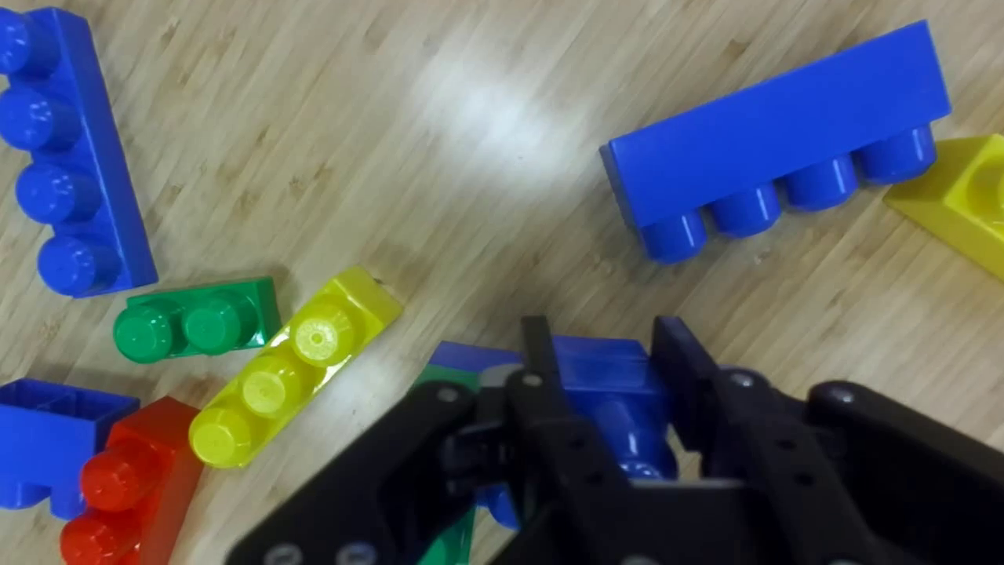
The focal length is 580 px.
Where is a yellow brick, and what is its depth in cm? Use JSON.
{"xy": [350, 311], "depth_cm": 23.4}
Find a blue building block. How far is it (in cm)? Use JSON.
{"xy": [849, 108], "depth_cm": 22.3}
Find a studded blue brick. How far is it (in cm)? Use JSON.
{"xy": [57, 417], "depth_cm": 26.0}
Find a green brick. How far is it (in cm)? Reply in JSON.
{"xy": [217, 318], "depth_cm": 24.1}
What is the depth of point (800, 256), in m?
0.263
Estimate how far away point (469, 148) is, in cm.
26.1
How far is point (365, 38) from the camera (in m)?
0.256
